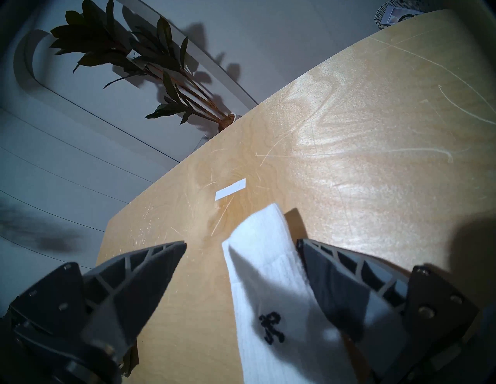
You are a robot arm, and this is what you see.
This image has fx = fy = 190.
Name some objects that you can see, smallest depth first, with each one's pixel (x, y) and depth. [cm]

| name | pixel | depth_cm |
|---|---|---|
| white sock | [284, 336] | 8.8 |
| white paper strip | [240, 185] | 18.3 |
| white paper strip | [133, 56] | 100.1 |
| green potted plant | [155, 56] | 106.1 |

